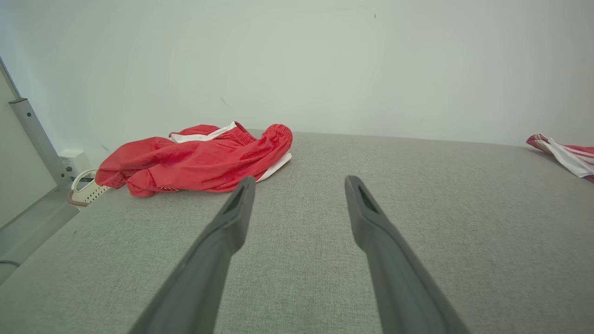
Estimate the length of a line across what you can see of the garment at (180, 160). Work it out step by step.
True size ≈ 28.2 cm
Edge pixels: (99, 167), (287, 152)
Size in pixels = √((287 - 99)² + (167 - 152)²) = 189 px
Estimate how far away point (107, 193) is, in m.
0.32
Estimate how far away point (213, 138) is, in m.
0.39
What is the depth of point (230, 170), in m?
0.29
